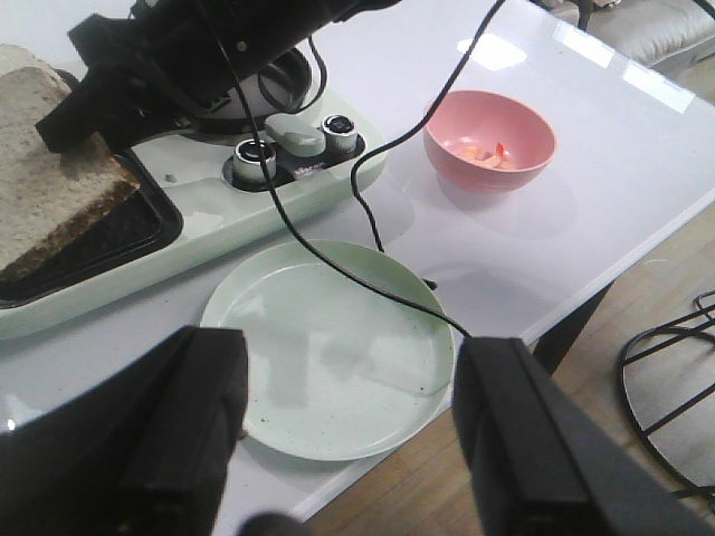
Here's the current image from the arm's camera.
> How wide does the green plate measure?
Approx. 17.8 cm
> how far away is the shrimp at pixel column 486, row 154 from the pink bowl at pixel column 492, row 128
Approx. 3.4 cm
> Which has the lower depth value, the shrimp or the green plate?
The green plate
